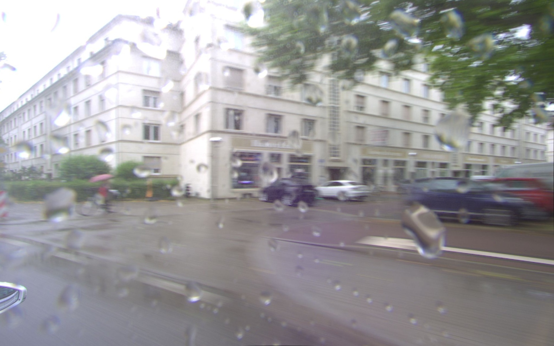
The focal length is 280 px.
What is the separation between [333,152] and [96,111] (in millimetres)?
24464

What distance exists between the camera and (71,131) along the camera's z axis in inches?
1317

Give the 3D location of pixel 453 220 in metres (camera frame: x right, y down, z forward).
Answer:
(6.26, 1.45, 10.06)

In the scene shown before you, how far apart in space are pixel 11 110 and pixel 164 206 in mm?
64595

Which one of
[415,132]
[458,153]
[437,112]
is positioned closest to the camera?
[415,132]

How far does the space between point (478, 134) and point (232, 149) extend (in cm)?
3857

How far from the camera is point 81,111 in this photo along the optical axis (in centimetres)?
3144

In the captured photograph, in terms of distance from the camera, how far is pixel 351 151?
91.2 ft

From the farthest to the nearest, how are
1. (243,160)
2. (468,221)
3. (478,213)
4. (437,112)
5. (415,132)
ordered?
(437,112)
(415,132)
(243,160)
(468,221)
(478,213)

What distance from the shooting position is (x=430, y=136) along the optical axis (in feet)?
115

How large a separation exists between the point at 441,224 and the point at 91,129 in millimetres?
32958

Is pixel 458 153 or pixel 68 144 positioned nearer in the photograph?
pixel 68 144

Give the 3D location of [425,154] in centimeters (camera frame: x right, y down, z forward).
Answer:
(1802, -281, 3439)

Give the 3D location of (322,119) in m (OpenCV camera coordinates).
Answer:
(4.12, -5.14, 25.88)

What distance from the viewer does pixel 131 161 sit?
68.5 feet

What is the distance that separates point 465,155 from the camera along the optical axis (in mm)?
39381

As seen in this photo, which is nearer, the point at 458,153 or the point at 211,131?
the point at 211,131

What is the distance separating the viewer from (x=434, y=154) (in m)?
35.4

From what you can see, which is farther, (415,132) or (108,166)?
(415,132)

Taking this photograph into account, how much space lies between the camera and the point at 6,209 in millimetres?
11287

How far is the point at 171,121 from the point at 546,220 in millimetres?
27364

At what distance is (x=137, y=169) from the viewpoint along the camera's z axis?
67.6 ft

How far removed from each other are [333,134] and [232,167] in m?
11.1
